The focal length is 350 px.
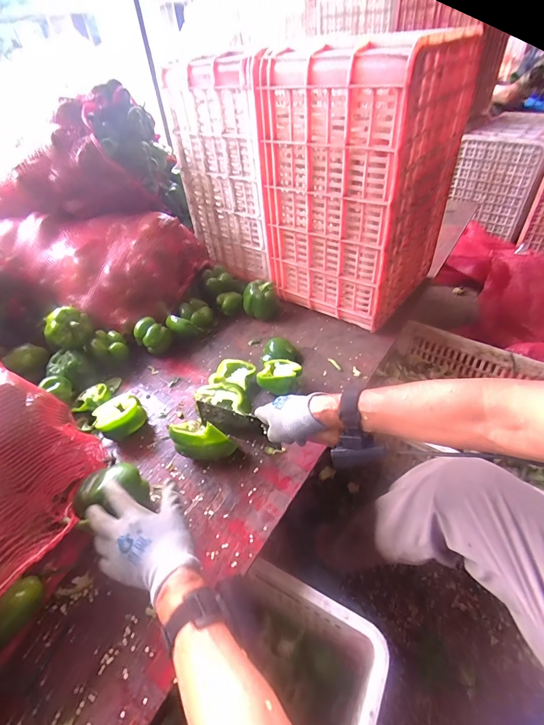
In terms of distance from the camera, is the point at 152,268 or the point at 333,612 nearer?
the point at 333,612

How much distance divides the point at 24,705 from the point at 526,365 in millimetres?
1072

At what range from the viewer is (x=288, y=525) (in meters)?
0.785

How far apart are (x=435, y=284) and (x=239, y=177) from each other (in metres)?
1.007

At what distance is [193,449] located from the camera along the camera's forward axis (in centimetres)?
58.3

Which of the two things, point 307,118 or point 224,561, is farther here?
point 307,118

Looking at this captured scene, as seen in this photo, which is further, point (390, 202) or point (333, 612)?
point (390, 202)

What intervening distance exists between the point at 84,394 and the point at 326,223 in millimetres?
605

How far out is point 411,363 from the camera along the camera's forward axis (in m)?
1.007

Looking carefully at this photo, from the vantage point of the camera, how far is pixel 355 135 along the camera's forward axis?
67.2 centimetres

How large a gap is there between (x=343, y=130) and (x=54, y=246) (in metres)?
0.709

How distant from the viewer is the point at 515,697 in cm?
62.4

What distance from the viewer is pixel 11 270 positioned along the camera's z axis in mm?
778

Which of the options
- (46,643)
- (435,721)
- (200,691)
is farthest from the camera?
(435,721)

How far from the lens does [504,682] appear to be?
64.3 centimetres

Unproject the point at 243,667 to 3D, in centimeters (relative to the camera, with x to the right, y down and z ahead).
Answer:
(-2.4, 25.5, 29.5)

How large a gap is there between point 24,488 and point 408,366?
914 millimetres

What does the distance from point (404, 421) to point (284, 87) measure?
2.172 feet

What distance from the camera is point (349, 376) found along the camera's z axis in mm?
739

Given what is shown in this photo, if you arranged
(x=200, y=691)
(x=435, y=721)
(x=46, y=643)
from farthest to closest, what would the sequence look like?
(x=435, y=721) → (x=46, y=643) → (x=200, y=691)

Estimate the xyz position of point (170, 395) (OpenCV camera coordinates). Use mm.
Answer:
(-210, 68, 729)

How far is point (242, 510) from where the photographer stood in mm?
539

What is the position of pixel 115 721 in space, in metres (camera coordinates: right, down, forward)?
(-0.165, 0.381, 0.374)
